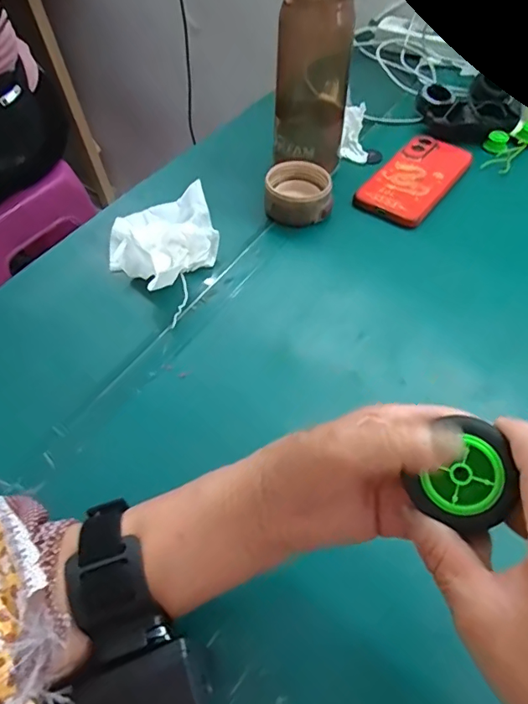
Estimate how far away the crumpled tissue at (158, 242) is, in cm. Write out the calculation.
Edges: (109, 268), (211, 221)
Actual size across the view ≈ 10.8 cm
Apparent size = sqrt((211 - 109)^2 + (268 - 221)^2) = 112 px
Focal length ≈ 480 px
Distance = focal length * actual size / apparent size = 480 * 10.8 / 112 = 46.3 cm
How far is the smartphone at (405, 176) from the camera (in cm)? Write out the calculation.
Edges: (353, 204), (471, 154)
Actual size across the view ≈ 14.4 cm
Apparent size = sqrt((471 - 353)^2 + (204 - 154)^2) = 128 px
Distance = focal length * actual size / apparent size = 480 * 14.4 / 128 = 54.0 cm
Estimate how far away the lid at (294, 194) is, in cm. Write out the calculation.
Edges: (264, 194), (332, 194)
Actual size across the view ≈ 7.1 cm
Apparent size = 332 - 264 = 68 px
Distance = focal length * actual size / apparent size = 480 * 7.1 / 68 = 50.1 cm
